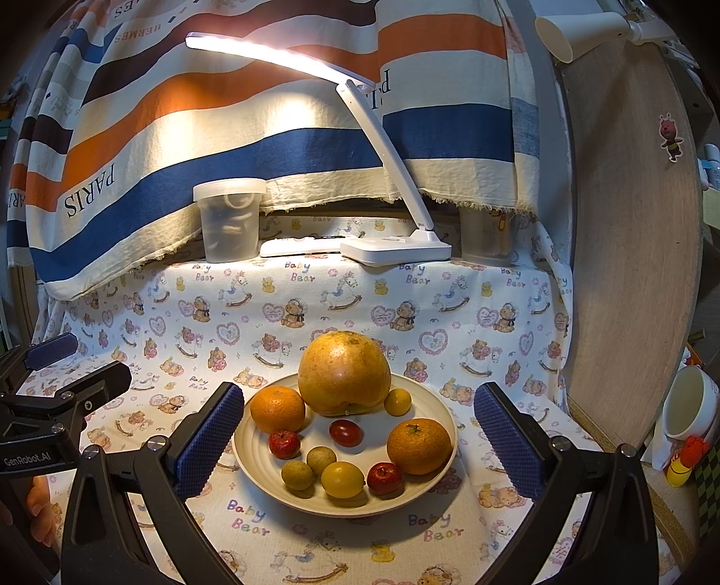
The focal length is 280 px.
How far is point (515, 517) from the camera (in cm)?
13.8
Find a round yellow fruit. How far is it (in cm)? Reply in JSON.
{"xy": [343, 372], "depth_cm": 21.6}
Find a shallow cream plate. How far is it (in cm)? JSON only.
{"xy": [256, 460], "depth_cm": 18.8}
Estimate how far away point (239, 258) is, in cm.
33.0
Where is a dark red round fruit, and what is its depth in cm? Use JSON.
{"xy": [346, 433], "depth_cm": 21.3}
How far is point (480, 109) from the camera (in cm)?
21.7
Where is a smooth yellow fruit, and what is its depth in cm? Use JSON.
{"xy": [341, 478], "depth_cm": 15.5}
